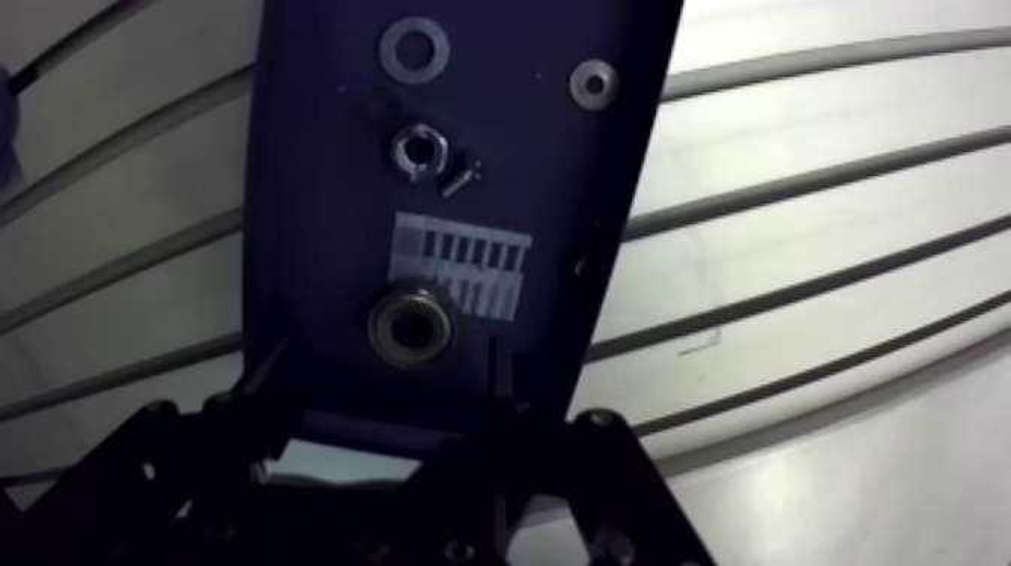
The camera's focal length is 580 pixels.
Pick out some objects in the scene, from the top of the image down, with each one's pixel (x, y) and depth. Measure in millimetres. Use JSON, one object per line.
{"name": "flat metal washer", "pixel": [391, 63], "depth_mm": 179}
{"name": "flat metal washer", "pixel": [595, 83], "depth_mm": 187}
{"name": "dark blue tray", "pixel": [488, 157], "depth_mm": 197}
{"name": "metal bearing ring", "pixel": [408, 328], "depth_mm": 220}

